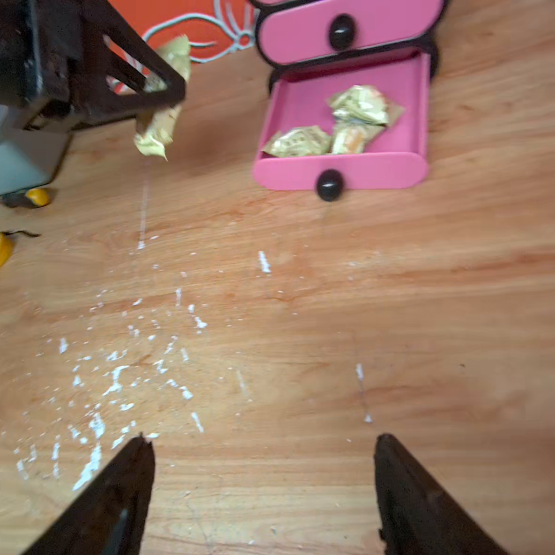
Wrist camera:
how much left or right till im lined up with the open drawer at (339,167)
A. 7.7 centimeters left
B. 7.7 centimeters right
B.
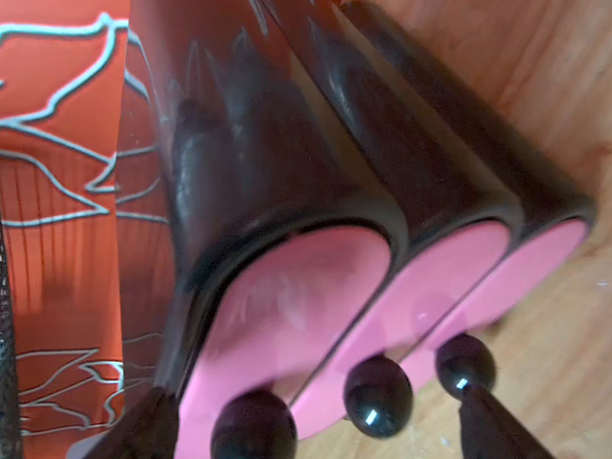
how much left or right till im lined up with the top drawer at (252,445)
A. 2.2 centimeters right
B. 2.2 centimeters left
B.
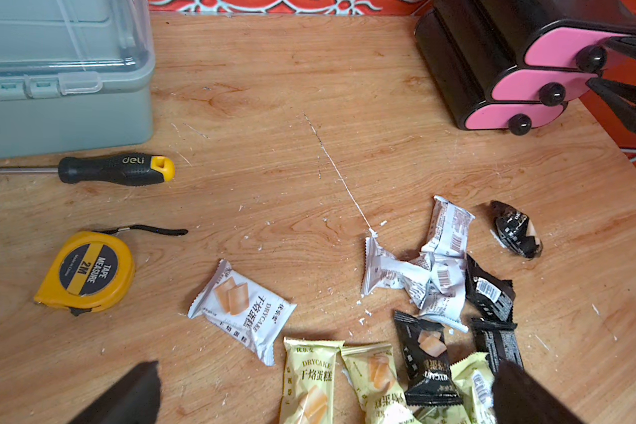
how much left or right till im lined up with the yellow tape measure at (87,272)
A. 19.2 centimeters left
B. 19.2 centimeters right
A.
